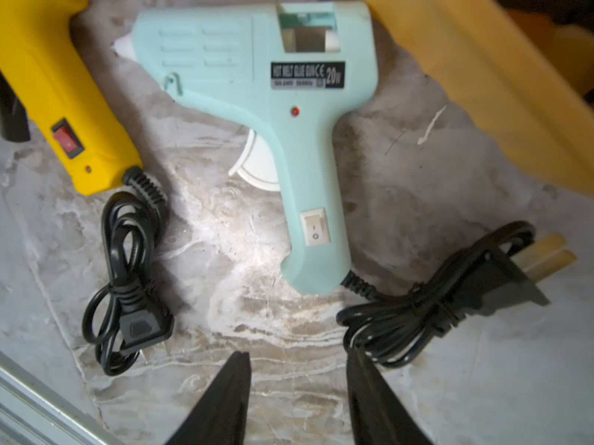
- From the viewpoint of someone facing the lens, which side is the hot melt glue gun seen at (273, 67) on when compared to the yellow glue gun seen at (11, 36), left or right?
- Left
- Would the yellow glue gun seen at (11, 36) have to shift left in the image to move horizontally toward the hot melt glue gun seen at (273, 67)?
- No
